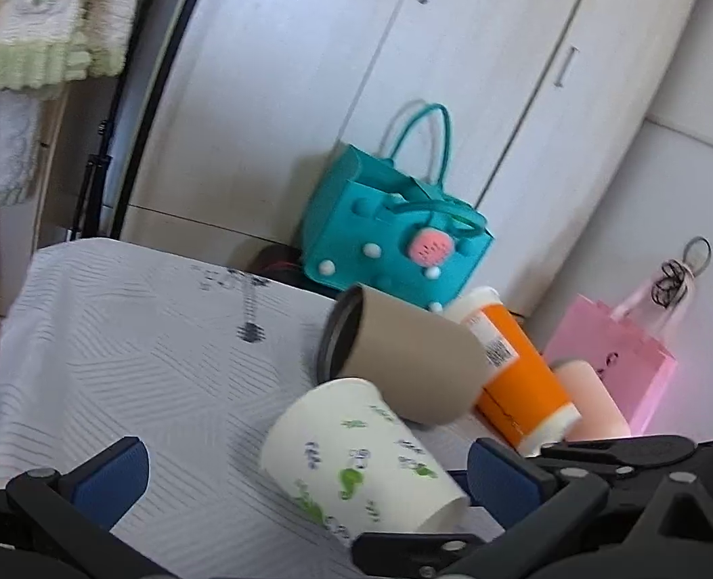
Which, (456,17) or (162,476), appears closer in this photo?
(162,476)

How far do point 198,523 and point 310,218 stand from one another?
2.442ft

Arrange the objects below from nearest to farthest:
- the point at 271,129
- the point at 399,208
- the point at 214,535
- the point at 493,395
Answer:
1. the point at 214,535
2. the point at 493,395
3. the point at 399,208
4. the point at 271,129

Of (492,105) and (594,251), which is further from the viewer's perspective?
(594,251)

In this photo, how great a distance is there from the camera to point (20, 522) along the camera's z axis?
0.229 ft

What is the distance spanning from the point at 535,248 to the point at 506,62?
47.0 cm

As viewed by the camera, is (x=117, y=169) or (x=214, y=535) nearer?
(x=214, y=535)

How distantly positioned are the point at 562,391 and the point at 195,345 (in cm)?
28.0

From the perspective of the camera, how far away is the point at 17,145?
2.310 feet

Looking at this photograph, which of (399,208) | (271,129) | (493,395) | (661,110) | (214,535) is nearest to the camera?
(214,535)

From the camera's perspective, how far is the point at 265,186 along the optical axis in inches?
36.02

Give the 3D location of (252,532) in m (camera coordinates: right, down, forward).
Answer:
(-0.048, 0.115, 0.216)

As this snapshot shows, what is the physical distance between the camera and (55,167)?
917mm

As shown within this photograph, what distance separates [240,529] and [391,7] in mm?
858

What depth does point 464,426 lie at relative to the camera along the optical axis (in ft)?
1.249

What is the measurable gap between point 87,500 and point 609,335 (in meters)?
1.081

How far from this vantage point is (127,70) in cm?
91.7

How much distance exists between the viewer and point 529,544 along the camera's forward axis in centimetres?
6.8

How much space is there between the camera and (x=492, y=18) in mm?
856

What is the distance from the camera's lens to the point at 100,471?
99 mm

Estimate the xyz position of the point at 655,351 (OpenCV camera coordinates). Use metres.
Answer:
(0.587, 0.108, 0.857)

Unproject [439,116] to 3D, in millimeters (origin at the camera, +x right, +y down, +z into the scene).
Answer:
(163, -331, 922)

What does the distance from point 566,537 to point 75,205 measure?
4.040 feet
